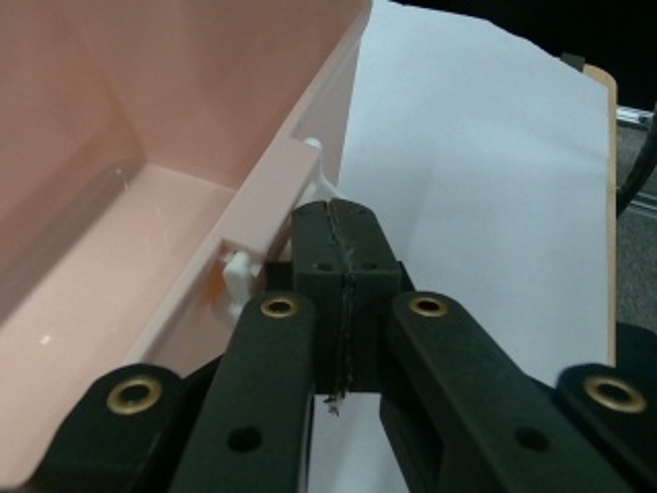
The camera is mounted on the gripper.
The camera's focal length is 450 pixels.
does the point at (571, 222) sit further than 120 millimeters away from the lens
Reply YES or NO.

YES

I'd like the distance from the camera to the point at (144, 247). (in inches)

9.2 inches

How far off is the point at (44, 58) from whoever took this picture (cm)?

20.4 centimeters

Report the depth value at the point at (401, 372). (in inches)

3.0 inches

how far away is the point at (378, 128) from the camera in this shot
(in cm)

31.3 centimeters

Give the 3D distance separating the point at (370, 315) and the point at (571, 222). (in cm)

23.4 centimeters

